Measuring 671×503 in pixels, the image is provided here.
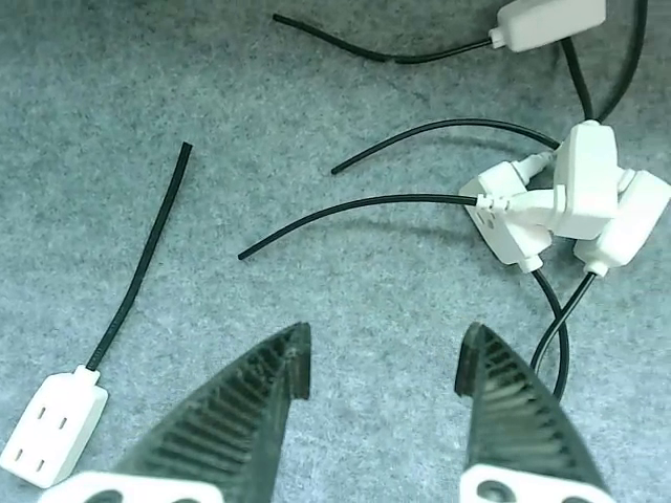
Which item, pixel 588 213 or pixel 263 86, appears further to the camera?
pixel 263 86

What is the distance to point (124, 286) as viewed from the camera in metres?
0.261

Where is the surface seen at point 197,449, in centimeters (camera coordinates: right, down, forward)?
(-2.7, 3.5, 8.5)

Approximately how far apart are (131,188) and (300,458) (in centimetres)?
17.6

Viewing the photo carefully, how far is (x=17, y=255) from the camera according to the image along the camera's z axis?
10.33 inches

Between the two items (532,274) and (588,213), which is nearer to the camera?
(588,213)

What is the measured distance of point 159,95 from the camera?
0.912ft

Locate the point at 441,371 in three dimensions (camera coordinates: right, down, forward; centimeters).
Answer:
(5.0, 6.4, 25.5)

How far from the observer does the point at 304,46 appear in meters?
0.283

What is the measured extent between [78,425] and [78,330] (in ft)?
0.164

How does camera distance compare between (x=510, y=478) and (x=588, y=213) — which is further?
(x=588, y=213)

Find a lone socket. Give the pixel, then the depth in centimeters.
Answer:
(52, 430), 23.6 centimeters

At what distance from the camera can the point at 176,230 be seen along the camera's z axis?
266 millimetres

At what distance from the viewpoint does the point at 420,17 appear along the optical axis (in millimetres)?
285

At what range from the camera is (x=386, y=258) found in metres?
0.264

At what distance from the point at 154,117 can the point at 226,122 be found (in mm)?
42

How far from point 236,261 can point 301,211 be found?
46mm

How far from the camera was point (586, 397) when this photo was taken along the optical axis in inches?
9.97
